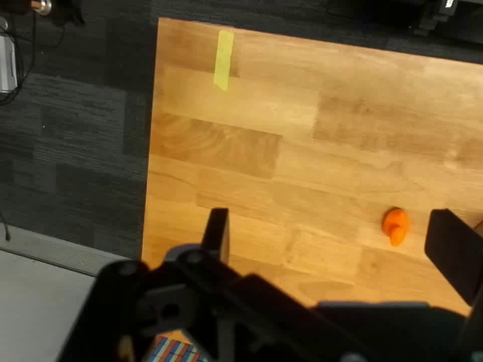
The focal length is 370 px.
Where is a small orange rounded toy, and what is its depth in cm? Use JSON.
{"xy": [396, 219], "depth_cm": 57.4}
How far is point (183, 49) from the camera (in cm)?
59.9
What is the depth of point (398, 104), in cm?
55.0
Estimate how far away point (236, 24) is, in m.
1.329
